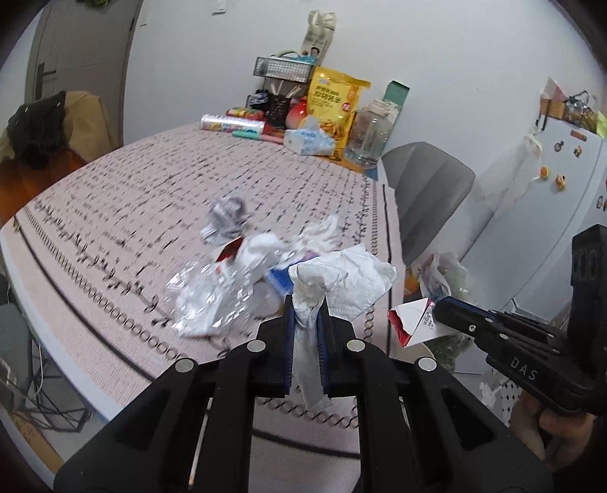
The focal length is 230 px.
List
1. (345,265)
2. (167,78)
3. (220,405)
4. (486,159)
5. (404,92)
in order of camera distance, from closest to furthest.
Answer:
(220,405) < (345,265) < (404,92) < (486,159) < (167,78)

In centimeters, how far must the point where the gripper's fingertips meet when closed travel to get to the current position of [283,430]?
11.8

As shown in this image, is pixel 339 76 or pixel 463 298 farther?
pixel 463 298

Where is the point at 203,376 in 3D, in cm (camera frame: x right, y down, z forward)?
(-3.6, 4.8, 6.8)

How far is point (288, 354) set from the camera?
78mm

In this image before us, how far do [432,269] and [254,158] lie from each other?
97.6cm

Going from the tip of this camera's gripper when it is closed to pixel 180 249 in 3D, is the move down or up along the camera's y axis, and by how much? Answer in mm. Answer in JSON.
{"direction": "up", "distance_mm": 26}

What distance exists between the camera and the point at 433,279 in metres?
1.011

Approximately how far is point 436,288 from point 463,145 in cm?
72.1

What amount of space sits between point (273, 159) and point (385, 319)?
44.3 cm

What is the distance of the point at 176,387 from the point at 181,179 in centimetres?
40.1

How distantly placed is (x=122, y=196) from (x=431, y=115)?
116.9 cm

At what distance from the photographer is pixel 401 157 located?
0.955 m

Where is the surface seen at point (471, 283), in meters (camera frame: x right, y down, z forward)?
(0.805, 0.194, 0.891)

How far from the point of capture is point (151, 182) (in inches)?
13.52

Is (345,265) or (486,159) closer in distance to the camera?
(345,265)

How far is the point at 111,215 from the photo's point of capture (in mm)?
257

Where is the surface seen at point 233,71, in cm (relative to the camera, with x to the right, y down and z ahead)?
(-36.8, -90.9, 95.5)

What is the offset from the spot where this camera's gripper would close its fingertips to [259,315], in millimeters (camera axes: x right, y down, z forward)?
(-44, 39, 94)

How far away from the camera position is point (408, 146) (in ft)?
3.081

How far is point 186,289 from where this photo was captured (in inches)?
7.61

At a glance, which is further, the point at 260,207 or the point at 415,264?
the point at 415,264

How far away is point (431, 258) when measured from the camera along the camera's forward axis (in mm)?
1154

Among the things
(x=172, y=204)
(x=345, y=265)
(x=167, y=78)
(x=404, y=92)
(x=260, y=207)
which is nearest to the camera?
(x=345, y=265)

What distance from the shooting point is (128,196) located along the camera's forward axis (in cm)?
29.9

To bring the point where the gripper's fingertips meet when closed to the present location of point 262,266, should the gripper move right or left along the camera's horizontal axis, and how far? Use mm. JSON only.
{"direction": "left", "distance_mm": 36}

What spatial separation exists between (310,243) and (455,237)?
120.6 cm
